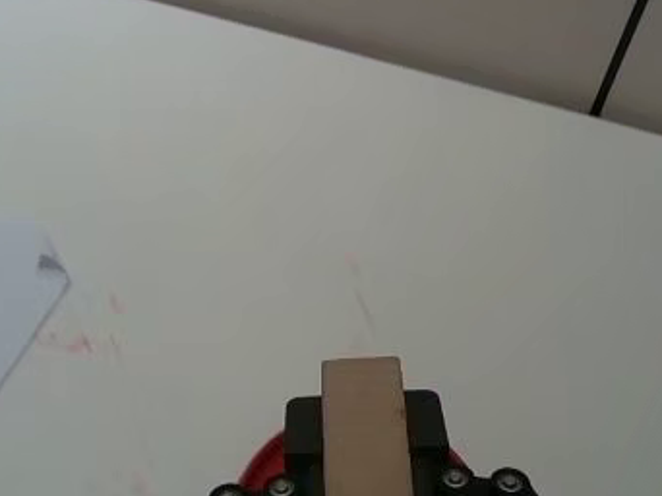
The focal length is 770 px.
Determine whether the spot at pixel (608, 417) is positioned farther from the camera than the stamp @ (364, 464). Yes.
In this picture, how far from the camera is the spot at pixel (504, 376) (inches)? The spot at pixel (504, 376) sits about 9.6 inches away.
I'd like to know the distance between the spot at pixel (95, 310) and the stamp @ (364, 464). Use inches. It's about 4.9 inches.
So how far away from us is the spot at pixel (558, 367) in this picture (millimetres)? Estimated at 248 millimetres.
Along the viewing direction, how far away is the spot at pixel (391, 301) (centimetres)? 25.8 centimetres from the camera.
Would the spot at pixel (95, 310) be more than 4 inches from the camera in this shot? Yes.
